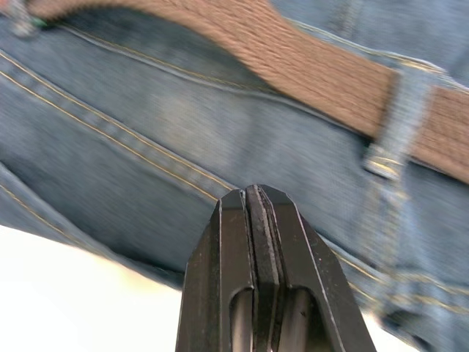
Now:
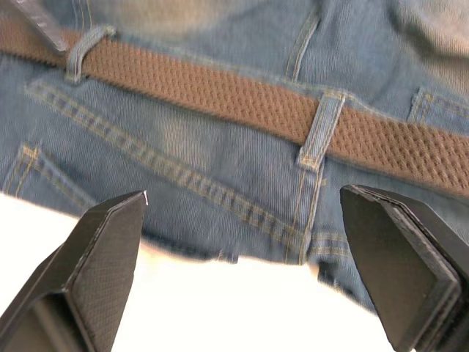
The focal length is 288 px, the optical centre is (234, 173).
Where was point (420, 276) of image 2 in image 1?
on the gripper
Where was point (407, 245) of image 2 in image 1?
on the gripper
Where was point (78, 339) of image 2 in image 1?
on the gripper
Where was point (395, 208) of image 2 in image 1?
on the gripper
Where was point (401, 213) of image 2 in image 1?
on the gripper
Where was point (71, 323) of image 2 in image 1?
on the gripper
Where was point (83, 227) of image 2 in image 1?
on the gripper
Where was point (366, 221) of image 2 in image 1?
on the gripper
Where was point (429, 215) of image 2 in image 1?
on the gripper
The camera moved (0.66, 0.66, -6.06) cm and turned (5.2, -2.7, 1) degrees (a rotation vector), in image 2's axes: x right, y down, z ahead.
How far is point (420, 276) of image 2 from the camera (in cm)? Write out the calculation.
Same point in image 1: it moves with the camera, so can't triangulate
Depth ~ 6.1 cm
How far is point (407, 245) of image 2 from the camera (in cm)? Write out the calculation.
Same point in image 1: it moves with the camera, so can't triangulate
Depth ~ 6.4 cm
